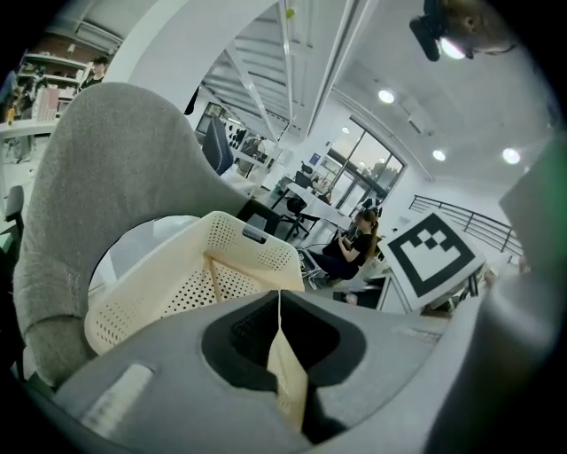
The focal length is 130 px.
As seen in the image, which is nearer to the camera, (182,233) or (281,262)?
(182,233)

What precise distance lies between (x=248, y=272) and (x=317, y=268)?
1.074m

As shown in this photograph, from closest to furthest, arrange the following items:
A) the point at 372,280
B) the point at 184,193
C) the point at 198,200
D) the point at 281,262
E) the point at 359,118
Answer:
the point at 372,280 → the point at 184,193 → the point at 198,200 → the point at 281,262 → the point at 359,118

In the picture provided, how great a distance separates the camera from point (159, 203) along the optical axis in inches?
9.58

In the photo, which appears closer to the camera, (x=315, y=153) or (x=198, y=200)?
(x=198, y=200)

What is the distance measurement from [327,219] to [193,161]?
182.1 centimetres

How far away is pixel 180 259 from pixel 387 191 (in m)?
7.097

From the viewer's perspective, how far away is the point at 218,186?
0.341 metres

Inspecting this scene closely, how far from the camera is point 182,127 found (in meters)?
0.212

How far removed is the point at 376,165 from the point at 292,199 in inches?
198.94

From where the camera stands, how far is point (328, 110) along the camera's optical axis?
4.010m

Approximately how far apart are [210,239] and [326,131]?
5.714 meters

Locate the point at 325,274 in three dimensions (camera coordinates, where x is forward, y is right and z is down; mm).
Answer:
(1427, 505, 557)

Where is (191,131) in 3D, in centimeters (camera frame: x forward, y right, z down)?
(23.8, -20.7, -21.8)

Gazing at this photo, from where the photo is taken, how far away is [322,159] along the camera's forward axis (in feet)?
15.516

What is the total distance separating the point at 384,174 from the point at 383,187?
23.12 inches

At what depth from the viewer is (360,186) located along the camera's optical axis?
5.065m

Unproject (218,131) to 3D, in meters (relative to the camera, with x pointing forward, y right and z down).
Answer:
(0.520, -0.294, -0.442)

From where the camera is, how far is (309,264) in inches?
54.17

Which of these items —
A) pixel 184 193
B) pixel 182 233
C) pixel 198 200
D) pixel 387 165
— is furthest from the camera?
pixel 387 165

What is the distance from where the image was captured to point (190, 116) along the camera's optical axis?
143.76 inches

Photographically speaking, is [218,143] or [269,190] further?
[269,190]

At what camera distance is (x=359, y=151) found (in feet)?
15.069
